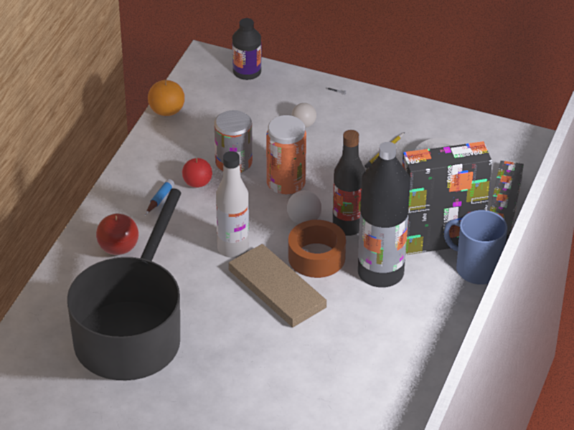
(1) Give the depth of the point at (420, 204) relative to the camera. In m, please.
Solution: 3.57
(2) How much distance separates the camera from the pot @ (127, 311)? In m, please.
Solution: 3.54
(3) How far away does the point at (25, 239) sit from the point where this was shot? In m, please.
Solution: 4.00
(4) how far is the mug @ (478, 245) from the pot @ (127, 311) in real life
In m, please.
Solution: 0.66
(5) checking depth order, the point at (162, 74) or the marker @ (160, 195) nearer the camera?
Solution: marker @ (160, 195)
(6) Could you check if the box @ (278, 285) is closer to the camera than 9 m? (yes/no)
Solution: yes
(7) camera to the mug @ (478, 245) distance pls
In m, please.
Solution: 3.53
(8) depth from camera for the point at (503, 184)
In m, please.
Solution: 3.75
